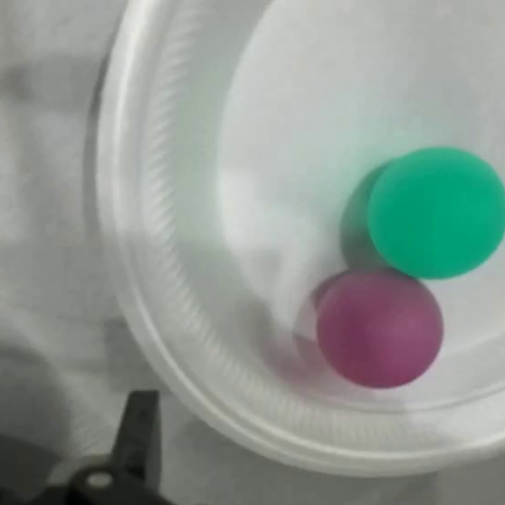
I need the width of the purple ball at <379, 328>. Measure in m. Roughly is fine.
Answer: 0.04 m
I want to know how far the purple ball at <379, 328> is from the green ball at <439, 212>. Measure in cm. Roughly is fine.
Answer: 4 cm
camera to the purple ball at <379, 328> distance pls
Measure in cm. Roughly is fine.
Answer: 20 cm
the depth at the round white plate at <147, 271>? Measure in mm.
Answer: 193 mm
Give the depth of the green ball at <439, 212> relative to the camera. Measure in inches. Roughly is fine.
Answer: 8 in
